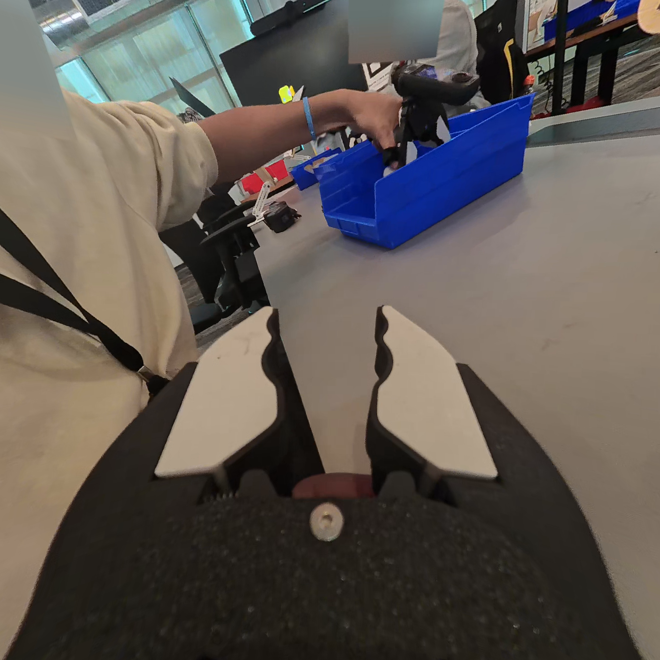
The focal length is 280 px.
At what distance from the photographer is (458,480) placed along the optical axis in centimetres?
6.0

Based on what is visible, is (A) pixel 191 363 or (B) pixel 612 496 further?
(B) pixel 612 496

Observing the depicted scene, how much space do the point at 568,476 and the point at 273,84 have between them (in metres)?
4.233

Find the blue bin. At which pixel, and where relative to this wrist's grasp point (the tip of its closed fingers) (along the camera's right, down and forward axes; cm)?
[446, 193], offset (17.6, -19.5, 27.2)

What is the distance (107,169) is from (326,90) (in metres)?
4.012

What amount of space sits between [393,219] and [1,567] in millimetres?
479

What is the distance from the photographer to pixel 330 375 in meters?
0.267

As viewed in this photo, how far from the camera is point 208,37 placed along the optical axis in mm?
3721

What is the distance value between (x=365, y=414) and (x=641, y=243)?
0.919 feet

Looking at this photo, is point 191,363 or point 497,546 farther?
point 191,363

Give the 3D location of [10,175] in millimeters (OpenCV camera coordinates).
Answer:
(-263, -127, 228)

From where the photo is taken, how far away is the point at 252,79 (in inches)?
121.32

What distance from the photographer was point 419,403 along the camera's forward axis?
0.077 m

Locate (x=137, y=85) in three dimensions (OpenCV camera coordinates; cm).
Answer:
(-260.7, -332.0, 375.3)

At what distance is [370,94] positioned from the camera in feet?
1.450

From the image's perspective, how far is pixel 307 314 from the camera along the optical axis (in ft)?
1.238

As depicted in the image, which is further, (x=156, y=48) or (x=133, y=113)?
(x=156, y=48)

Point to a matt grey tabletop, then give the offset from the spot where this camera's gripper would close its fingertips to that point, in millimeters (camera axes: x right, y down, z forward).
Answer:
(500, 321), offset (146, 3, 92)

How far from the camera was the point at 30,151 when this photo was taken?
0.245m
